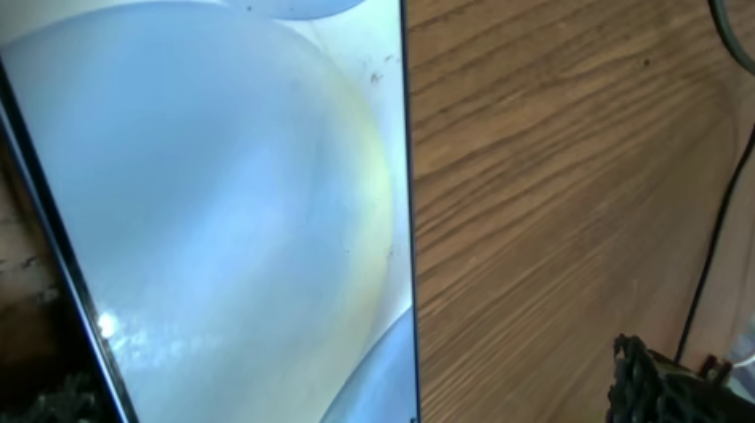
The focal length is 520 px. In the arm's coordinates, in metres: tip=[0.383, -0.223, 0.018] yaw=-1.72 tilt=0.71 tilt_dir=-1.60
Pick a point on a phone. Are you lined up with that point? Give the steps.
Phone: pixel (183, 23)
Where the gripper would land if lowered vertically: (302, 318)
Error right in the image ≈ -0.018 m
Error up in the image ≈ 0.060 m
Image right, in the arm's axes = (cos(yaw), sin(yaw)) = (cos(-1.72), sin(-1.72)) = (-0.149, -0.989)
Image up, in the arm's axes = (-sin(yaw), cos(yaw)) = (0.989, -0.149)
Move = error right * image right + error up * image up = -0.018 * (-0.149, -0.989) + 0.060 * (0.989, -0.149) = (0.062, 0.009) m
Target = tip + move = (0.383, -0.223) + (0.062, 0.009) = (0.445, -0.214) m
Length of the move = sqrt(0.062^2 + 0.009^2) = 0.063 m
Lined up (within 0.02 m)? 0.063 >= 0.02, so no
